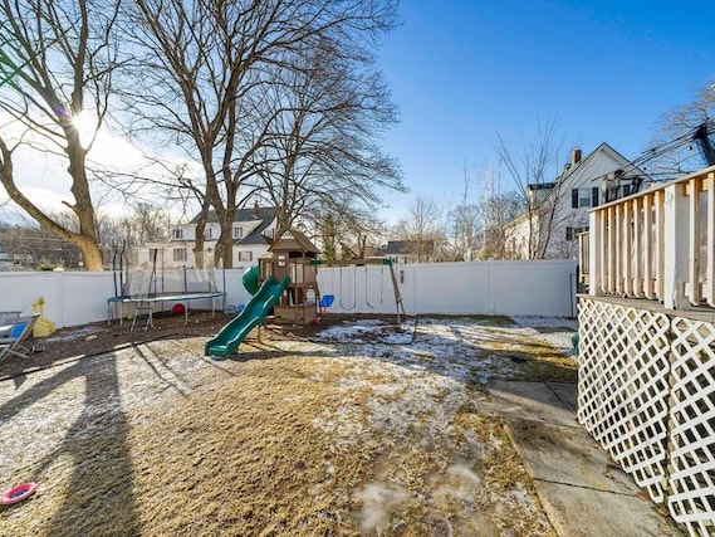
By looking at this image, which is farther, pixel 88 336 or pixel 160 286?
pixel 160 286

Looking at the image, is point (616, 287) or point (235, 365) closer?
point (616, 287)

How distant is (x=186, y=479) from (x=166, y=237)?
115 ft

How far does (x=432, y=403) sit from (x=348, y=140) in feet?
35.4

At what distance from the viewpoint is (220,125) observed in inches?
445

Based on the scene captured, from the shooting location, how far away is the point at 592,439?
2587 mm

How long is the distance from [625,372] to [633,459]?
62cm

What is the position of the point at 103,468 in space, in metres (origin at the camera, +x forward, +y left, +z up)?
(2.21, 1.94, -1.52)

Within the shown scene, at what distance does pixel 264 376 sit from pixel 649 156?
333 inches

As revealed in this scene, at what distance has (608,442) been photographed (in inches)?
95.5

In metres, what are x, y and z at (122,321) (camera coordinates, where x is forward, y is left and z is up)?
(8.05, 6.54, -1.46)

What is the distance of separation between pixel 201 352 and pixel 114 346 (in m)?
2.05

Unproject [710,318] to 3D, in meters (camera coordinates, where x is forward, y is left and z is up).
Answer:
(1.63, -1.91, -0.27)

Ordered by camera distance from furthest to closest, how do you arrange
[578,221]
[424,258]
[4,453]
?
[424,258], [578,221], [4,453]

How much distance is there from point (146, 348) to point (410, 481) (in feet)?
18.8

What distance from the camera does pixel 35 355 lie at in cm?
521

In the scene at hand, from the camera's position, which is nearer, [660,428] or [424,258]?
[660,428]

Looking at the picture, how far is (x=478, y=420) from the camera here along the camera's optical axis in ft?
9.49

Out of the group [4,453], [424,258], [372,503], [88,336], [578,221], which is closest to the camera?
[372,503]

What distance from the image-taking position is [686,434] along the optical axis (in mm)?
1946

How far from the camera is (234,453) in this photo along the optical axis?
93.7 inches

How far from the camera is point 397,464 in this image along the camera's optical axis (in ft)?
7.42

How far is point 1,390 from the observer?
375cm
